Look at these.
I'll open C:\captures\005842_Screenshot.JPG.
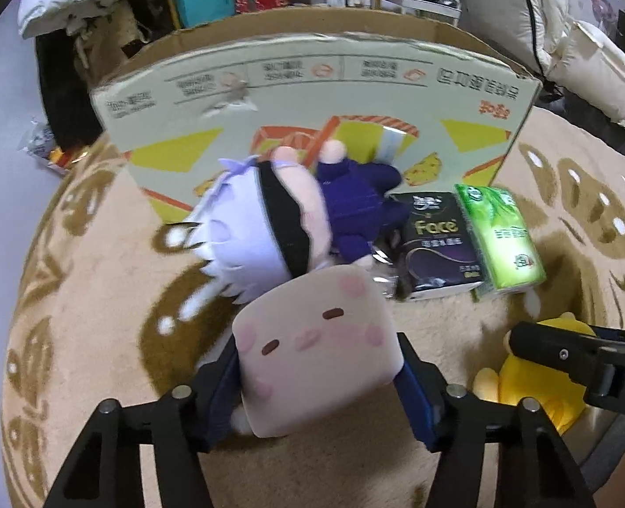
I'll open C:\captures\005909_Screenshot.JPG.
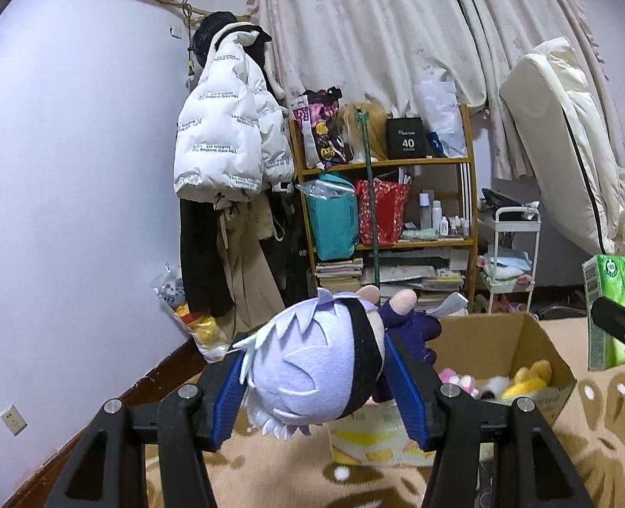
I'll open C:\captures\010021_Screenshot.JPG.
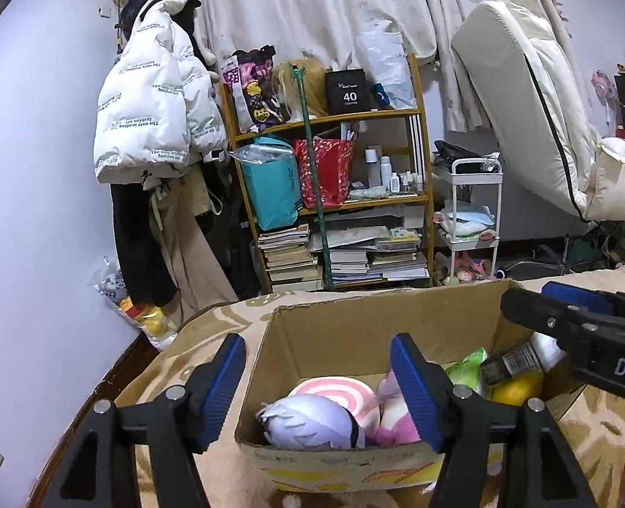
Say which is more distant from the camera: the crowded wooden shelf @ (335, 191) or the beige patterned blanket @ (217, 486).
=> crowded wooden shelf
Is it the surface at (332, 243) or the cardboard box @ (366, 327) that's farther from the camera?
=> surface at (332, 243)
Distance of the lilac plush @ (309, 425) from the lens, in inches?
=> 5.2
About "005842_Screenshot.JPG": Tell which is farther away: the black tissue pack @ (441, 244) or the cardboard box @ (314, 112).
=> black tissue pack
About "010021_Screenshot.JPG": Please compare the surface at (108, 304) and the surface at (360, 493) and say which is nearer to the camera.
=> surface at (360, 493)
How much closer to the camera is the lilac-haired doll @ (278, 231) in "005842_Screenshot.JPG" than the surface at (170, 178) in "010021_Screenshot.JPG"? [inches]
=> 28.6
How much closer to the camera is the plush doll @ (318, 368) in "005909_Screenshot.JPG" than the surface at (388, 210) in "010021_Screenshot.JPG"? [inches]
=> 36.5
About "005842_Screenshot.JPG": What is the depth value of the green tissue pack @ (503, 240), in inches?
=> 5.3
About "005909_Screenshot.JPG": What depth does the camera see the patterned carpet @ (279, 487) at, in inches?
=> 8.3
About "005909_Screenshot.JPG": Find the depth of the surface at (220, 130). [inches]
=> 28.9
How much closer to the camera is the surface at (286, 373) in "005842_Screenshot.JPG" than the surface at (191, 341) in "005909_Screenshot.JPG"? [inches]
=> 43.4
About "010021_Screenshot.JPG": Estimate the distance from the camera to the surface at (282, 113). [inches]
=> 36.2
